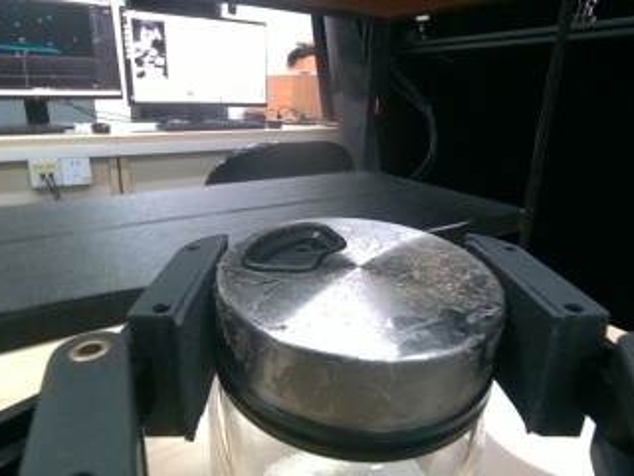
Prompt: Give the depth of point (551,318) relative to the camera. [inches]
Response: 2.9

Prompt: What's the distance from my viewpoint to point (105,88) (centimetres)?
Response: 166.7

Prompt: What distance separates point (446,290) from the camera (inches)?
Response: 3.3

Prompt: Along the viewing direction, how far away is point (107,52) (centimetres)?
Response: 164.2

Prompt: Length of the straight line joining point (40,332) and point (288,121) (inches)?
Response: 77.6

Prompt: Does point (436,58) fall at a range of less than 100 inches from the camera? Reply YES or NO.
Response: YES

